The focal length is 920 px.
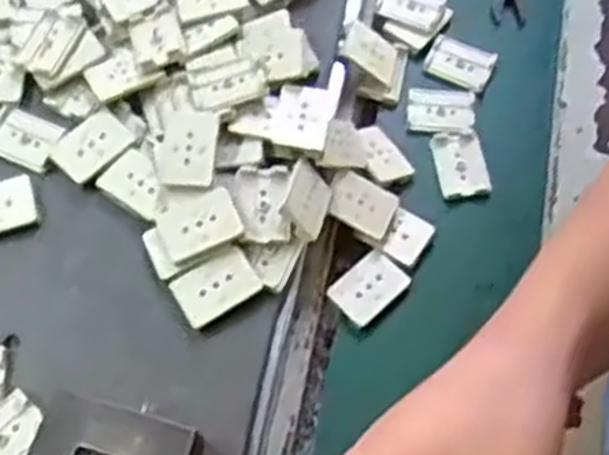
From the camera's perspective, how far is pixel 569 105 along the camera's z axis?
0.52m

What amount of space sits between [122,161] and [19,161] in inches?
2.15

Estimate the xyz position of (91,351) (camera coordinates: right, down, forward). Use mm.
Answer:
(-99, 57, 435)

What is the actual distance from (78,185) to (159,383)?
10.9 cm

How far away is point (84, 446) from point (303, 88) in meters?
0.20

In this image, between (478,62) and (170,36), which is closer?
(170,36)

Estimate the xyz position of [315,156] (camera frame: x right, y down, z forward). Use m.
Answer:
(0.006, -0.036, 0.461)

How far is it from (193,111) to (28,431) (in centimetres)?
16.7

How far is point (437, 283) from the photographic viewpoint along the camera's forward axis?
0.48 m

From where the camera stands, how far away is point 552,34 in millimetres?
540

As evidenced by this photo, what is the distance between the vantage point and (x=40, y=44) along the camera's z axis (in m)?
0.49

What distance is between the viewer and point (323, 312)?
1.599 ft

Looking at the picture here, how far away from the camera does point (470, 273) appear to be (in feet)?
1.58

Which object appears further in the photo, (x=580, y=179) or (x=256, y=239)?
(x=580, y=179)

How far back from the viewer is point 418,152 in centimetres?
50.9

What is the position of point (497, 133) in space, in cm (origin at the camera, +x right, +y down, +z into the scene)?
(10.9, -5.3, 50.9)

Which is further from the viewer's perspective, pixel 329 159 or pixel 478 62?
pixel 478 62

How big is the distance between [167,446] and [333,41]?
0.802ft

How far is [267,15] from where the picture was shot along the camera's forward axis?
48.5cm

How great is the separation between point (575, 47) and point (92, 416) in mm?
345

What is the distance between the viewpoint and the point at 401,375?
18.48 inches
